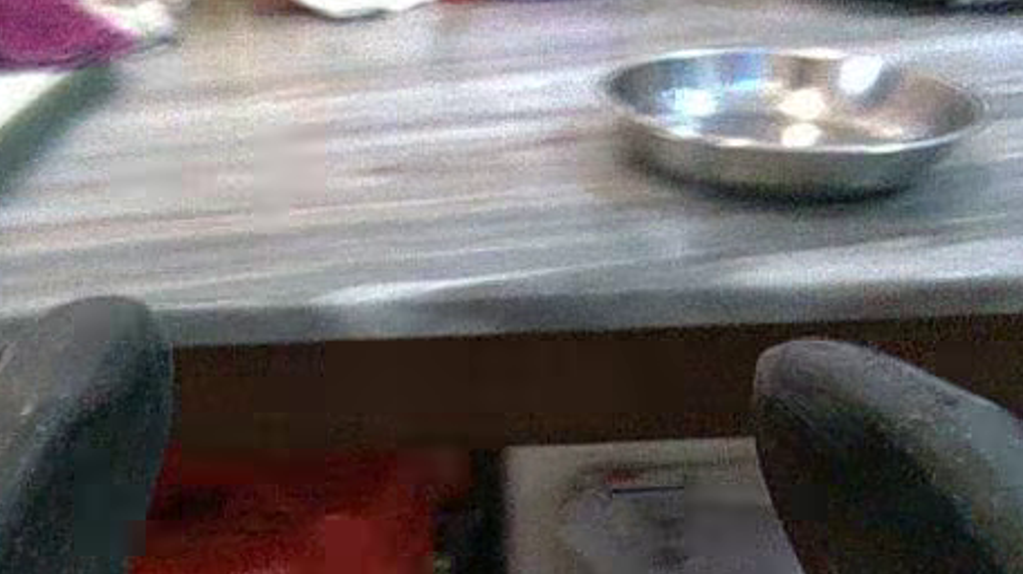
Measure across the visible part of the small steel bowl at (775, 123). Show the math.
Real span ≈ 13.9 cm
Endpoints: (627, 123), (977, 123)
Span in pixels = 977 − 627 = 350 px
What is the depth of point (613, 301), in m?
0.316
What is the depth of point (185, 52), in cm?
65.9
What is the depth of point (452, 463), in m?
0.989
